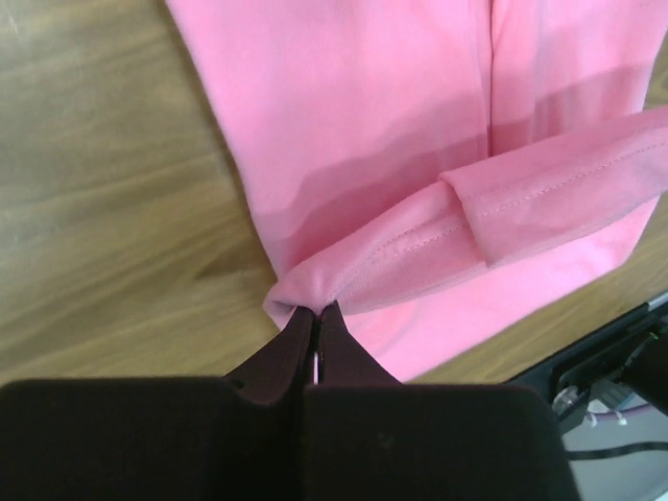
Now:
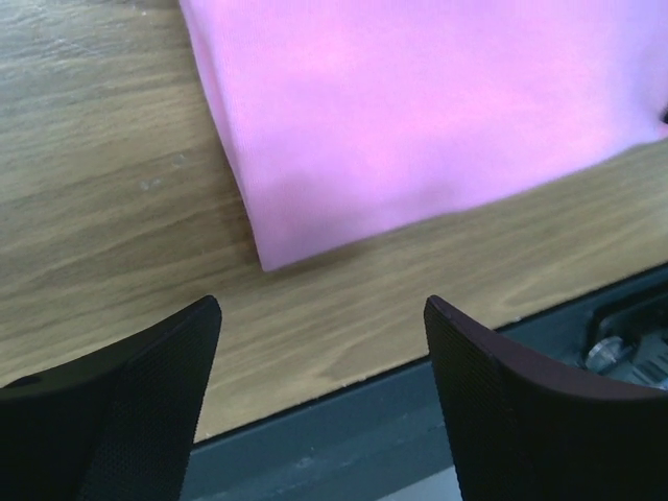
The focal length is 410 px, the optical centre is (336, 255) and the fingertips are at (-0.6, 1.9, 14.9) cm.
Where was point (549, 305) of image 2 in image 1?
[518, 372]
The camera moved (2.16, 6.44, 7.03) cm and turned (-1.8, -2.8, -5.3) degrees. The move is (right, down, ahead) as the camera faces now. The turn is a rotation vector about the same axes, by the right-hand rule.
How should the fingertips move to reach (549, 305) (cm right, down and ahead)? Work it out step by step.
In image 1: (518, 372)
Lens distortion: small
With the camera's turn undone = (518, 372) rotated by (1.8, 2.8, 5.3) degrees = (529, 378)
Shift in y = 378 - 305 = 73 px
Pixels from centre = 378 - 255 = 123 px
Depth = (focal length * move down - pixels from centre * move ahead) / shift = (410 * 6.44 - 123 * 7.03) / 73 = (2640.4 - 864.69) / 73 = 1775.71 / 73 = 24.3 cm
Right of the camera = (x - centre x) * depth / focal length = (549 - 336) * 24.3 / 410 = 12.6 cm
Down from the camera = (y - centre y) * depth / focal length = (305 - 255) * 24.3 / 410 = 3.0 cm
From the fingertips = (right, down, depth) - fingertips = (12.6, 3.0, 24.3) - (-0.6, 1.9, 14.9) = (13.2, 1.1, 9.4) cm
Between the fingers? no
